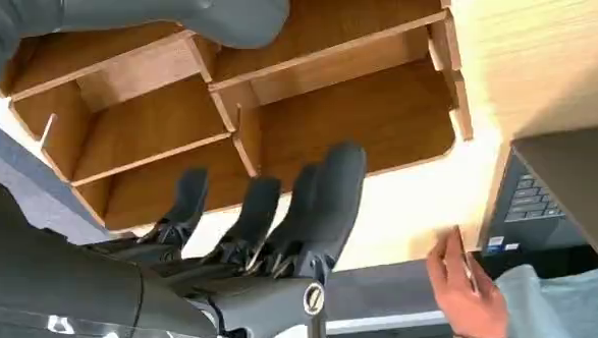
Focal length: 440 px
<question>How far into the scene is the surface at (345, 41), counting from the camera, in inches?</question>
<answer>It's 7.2 in away.</answer>
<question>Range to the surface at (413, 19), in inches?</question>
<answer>Roughly 6.9 in from the viewpoint.</answer>
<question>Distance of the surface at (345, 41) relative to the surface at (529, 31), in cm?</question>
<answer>The distance is about 19.4 cm.</answer>
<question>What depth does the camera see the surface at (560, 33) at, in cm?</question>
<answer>Roughly 31.3 cm.</answer>
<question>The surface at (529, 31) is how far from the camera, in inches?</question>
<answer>Maybe 12.2 in.</answer>
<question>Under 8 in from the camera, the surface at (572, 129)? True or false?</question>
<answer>False</answer>
